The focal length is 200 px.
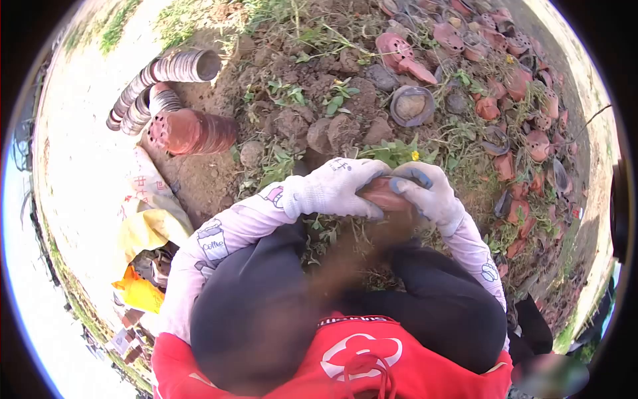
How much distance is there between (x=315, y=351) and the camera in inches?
6.92

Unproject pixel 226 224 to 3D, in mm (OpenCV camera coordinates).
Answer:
(-121, 18, 258)

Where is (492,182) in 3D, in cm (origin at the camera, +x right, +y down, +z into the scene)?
(57.9, -9.3, 47.3)

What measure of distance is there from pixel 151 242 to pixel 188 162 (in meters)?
0.279

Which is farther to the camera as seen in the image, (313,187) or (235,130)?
(235,130)

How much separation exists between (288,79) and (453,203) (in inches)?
15.14

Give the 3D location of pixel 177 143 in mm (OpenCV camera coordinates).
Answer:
(-256, -125, 298)

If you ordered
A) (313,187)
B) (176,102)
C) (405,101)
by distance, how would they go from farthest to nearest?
(176,102), (405,101), (313,187)

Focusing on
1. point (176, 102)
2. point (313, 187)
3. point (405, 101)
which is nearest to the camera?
point (313, 187)

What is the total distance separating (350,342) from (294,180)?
20.9cm

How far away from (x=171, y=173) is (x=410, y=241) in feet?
2.493

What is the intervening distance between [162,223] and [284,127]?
43.3 centimetres

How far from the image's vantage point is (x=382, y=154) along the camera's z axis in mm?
335

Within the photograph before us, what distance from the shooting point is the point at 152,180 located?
1.699ft

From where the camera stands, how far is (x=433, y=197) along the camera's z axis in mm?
247

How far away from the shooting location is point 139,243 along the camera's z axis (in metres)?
0.402

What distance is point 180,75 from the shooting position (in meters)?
0.384

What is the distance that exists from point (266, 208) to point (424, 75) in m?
0.448

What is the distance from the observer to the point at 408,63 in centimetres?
33.6

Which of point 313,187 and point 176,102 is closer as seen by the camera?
point 313,187

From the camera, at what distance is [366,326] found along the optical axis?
0.669 ft

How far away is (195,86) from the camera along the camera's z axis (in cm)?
47.8
